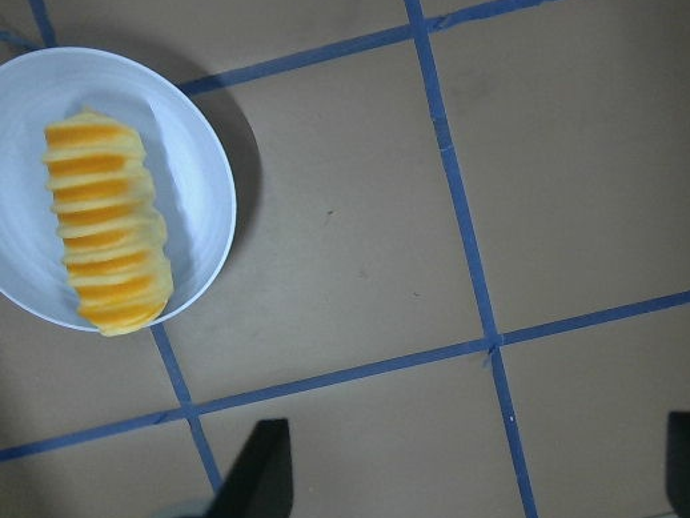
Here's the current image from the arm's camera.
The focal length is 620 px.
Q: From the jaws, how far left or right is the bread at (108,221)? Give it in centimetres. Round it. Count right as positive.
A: -22
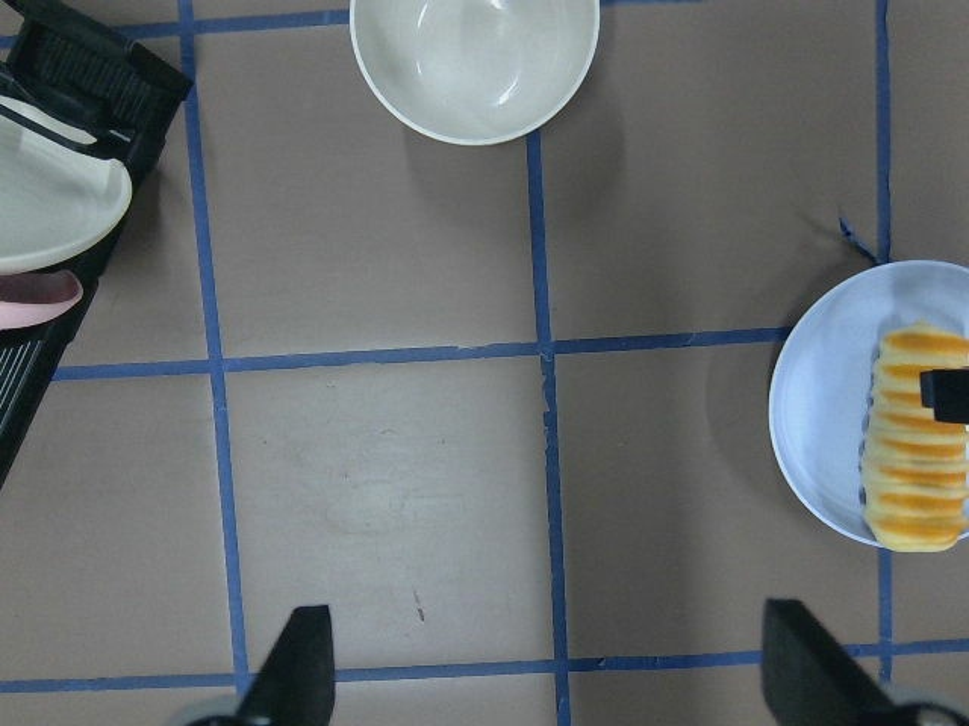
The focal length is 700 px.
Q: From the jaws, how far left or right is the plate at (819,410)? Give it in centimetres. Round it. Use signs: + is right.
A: 22
